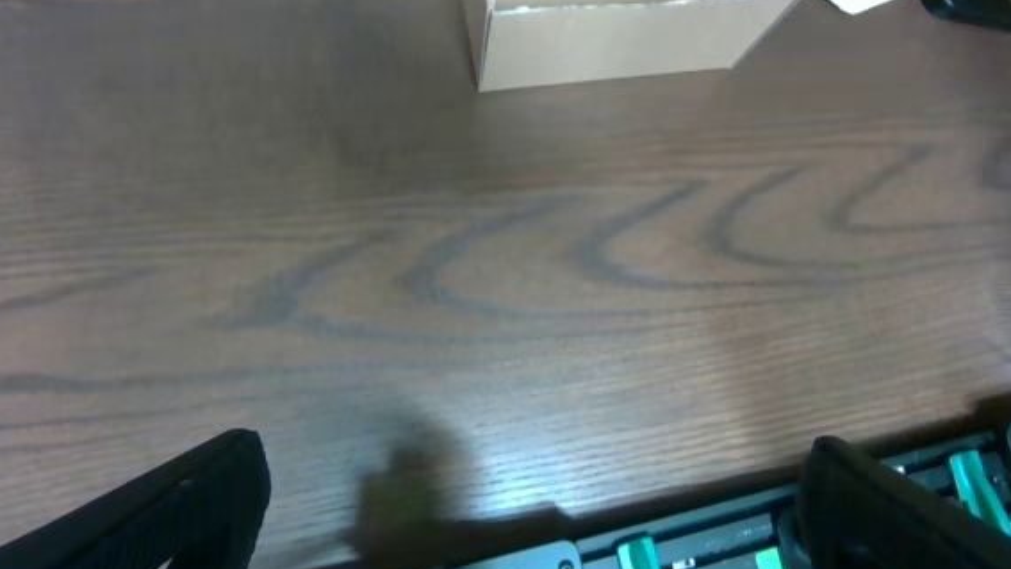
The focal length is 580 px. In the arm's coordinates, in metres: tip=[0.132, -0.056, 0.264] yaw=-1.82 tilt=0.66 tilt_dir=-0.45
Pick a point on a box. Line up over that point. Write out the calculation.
Box: at (591, 8)
Where the gripper would land: (460, 392)
Gap right in the image ≈ 0.058 m
Gap up in the image ≈ 0.205 m
Image right, in the arm's axes = (cos(yaw), sin(yaw)) = (cos(-1.82), sin(-1.82)) = (-0.247, -0.969)
Image up, in the arm's axes = (-sin(yaw), cos(yaw)) = (0.969, -0.247)
Move = gap right · image right + gap up · image up = 0.058 · (-0.247, -0.969) + 0.205 · (0.969, -0.247) = (0.184, -0.107) m
Target = tip + move = (0.132, -0.056) + (0.184, -0.107) = (0.316, -0.163) m
Length of the move = √(0.184² + (-0.107)²) = 0.213 m
Lined up before the move (within 0.02 m)? 0.213 ≥ 0.02, so no
